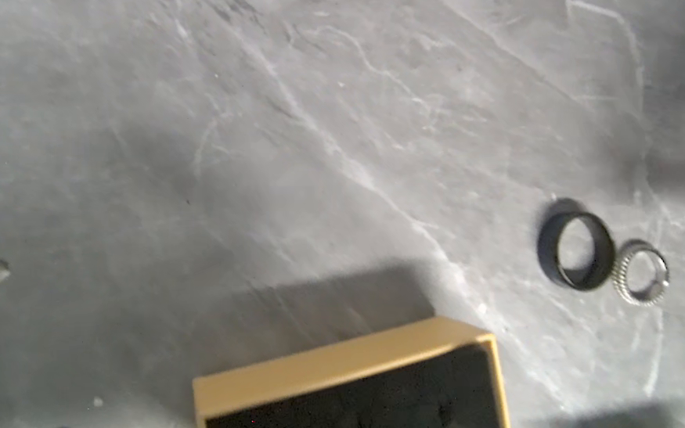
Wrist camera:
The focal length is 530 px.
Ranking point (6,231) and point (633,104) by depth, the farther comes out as point (633,104).
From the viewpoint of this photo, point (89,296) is 5.2 in away.
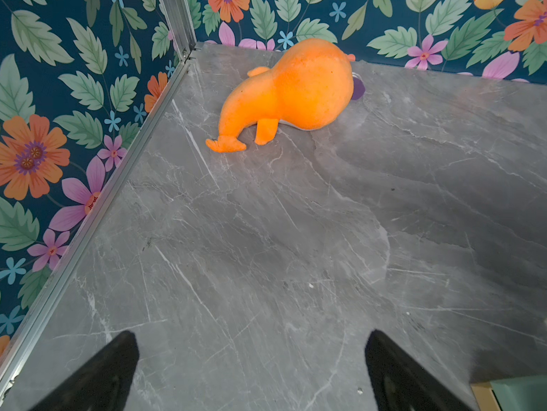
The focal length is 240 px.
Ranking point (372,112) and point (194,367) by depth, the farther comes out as point (372,112).
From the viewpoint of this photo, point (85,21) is 12.3 in away.
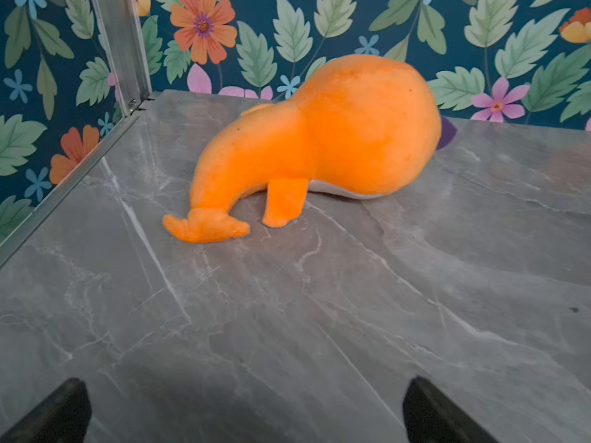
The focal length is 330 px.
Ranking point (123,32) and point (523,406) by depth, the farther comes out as point (123,32).
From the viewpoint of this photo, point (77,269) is 8.5 in away.
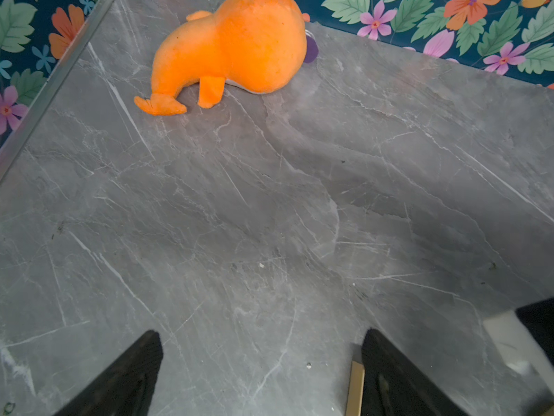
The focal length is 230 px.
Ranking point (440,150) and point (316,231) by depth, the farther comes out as point (440,150).
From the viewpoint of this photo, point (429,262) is 11.5 in away.
